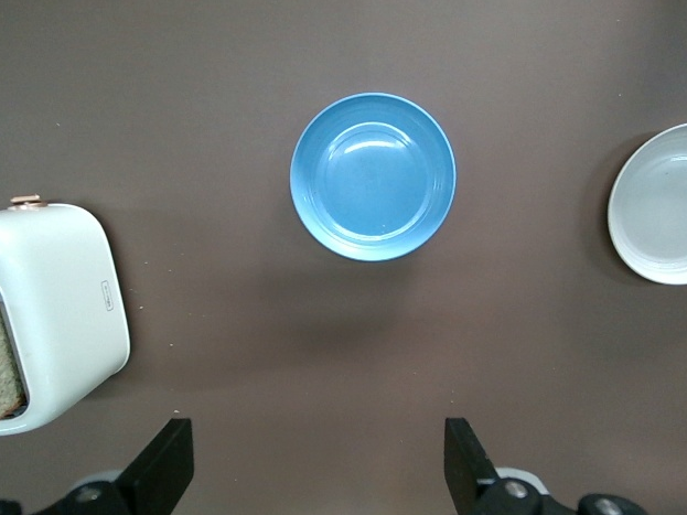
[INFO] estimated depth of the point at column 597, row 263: 55 cm
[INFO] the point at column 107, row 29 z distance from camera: 51 cm
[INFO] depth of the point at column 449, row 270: 56 cm
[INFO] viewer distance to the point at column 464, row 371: 58 cm
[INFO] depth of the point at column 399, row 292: 56 cm
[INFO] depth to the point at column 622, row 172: 51 cm
